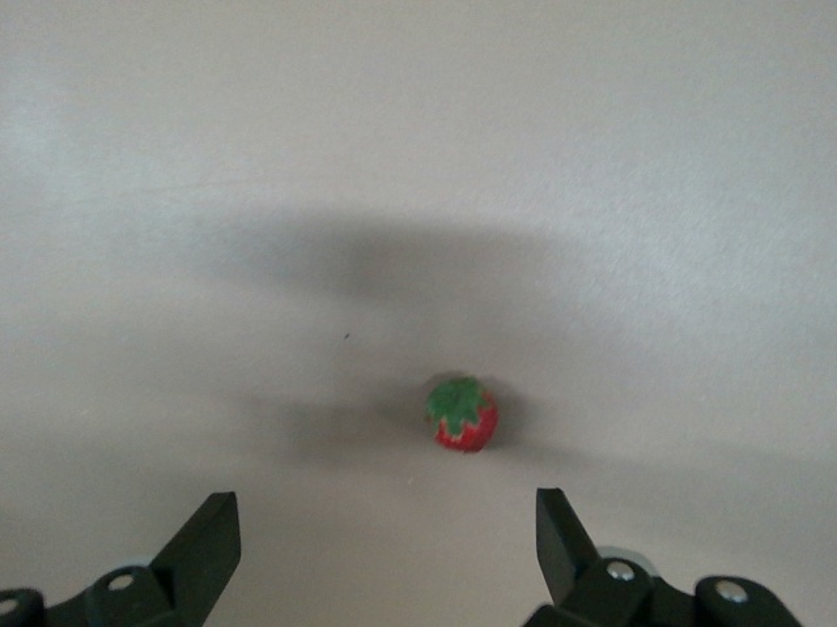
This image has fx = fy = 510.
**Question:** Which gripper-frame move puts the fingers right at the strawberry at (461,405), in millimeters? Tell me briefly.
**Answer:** 28mm to the right, 16mm up and 50mm forward, gripper frame.

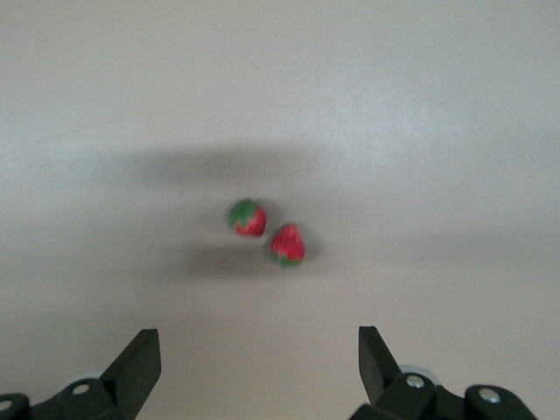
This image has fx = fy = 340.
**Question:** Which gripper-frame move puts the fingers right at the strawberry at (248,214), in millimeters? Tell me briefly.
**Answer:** 16mm to the left, 43mm up and 125mm forward, gripper frame.

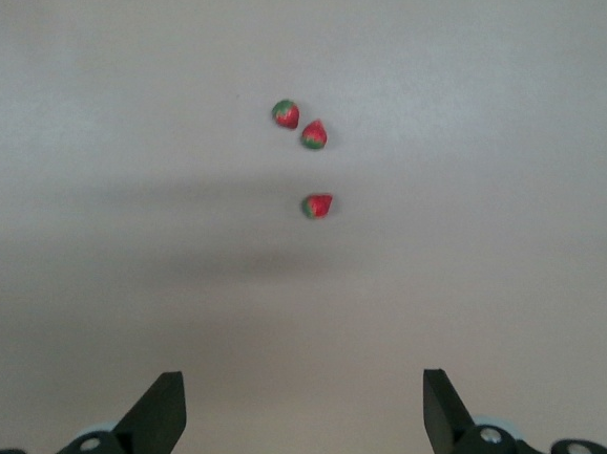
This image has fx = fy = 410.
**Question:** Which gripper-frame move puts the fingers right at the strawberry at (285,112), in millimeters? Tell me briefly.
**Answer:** 41mm to the left, 161mm up and 336mm forward, gripper frame.

